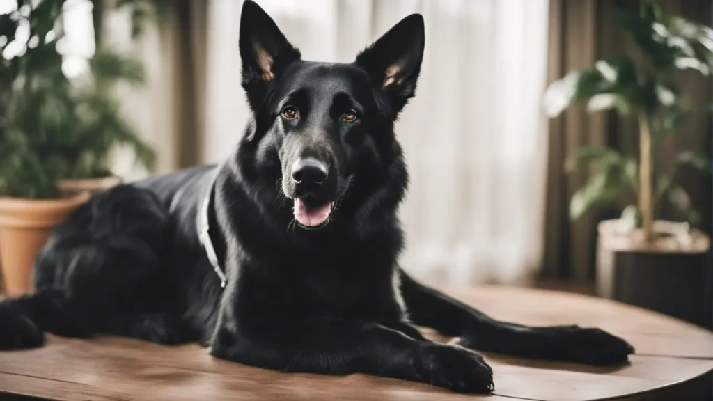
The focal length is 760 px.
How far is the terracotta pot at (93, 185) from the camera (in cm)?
277.1
